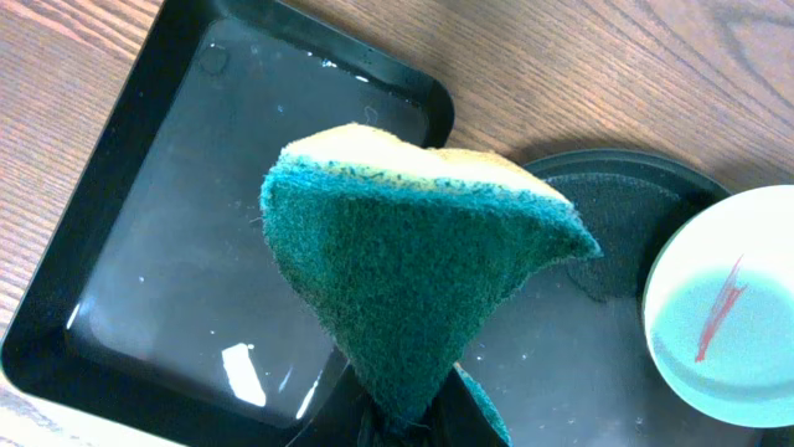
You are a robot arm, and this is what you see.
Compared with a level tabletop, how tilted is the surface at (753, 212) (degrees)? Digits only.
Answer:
28
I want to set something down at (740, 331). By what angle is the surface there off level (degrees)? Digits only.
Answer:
7
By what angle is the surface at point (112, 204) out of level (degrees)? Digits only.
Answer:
76
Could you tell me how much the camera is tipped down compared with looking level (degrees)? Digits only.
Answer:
82
